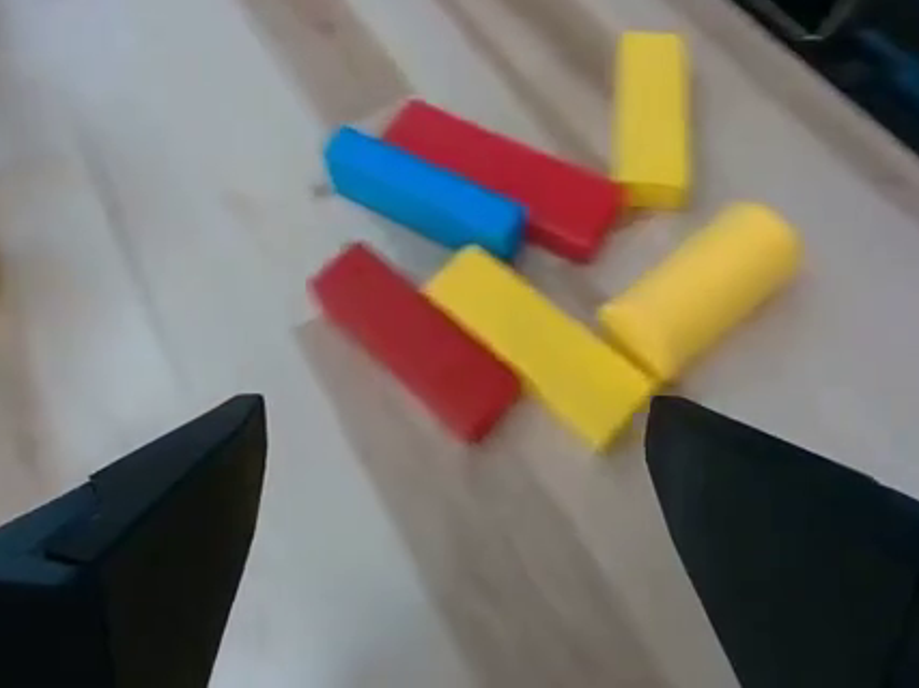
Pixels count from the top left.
Query: If you start at the blue block near (x=425, y=188) and move toward the yellow bar in the picture, do you go down or up?
Result: Down
Query: For a robot that picked up the yellow cylinder, which way would it carry it to reach the yellow bar, left or right in the frame?
Result: Left
Query: If the robot picked up the red block near (x=414, y=336), would it need to carry it left or right to reach the yellow cylinder?
Result: Right
Query: is the blue block near (x=425, y=188) down or up from the red block near (x=414, y=336) in the frame
Result: Up
Query: Is the yellow cylinder over 5 centimeters across?
Result: No
Query: Is the red block near (x=414, y=336) over 1 centimeter across?
Result: Yes
Query: Compared with the blue block near (x=425, y=188), is the yellow cylinder further right or left in the photo?
Result: Right
